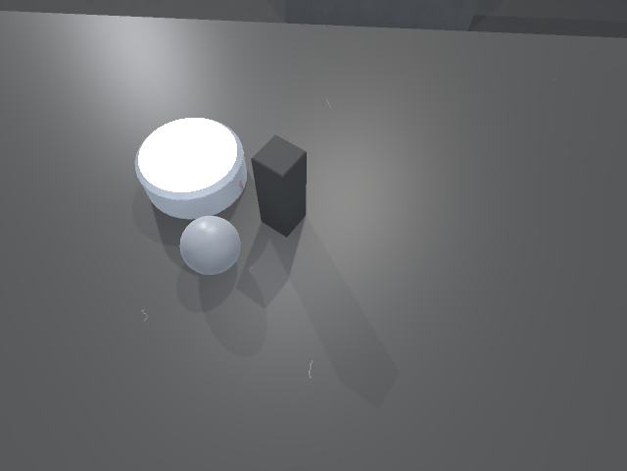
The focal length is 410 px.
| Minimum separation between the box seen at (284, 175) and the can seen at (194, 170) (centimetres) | 3 centimeters |
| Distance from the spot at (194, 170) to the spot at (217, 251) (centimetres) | 8 centimeters |
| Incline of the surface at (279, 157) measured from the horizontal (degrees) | 0° |
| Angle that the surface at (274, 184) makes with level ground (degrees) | 90° |
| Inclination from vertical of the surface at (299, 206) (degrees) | 0° |
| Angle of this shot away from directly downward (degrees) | 30° |
